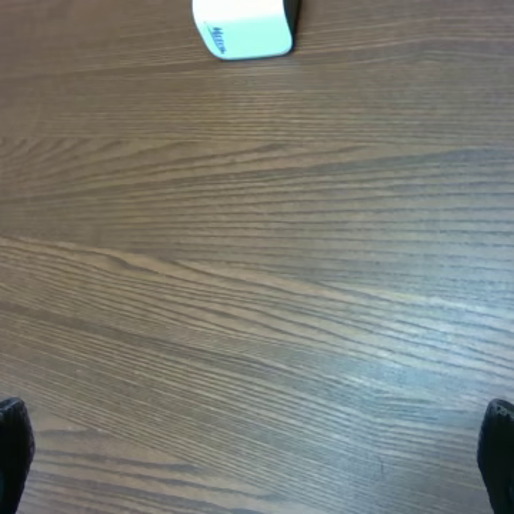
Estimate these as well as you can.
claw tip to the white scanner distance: 40.5 cm
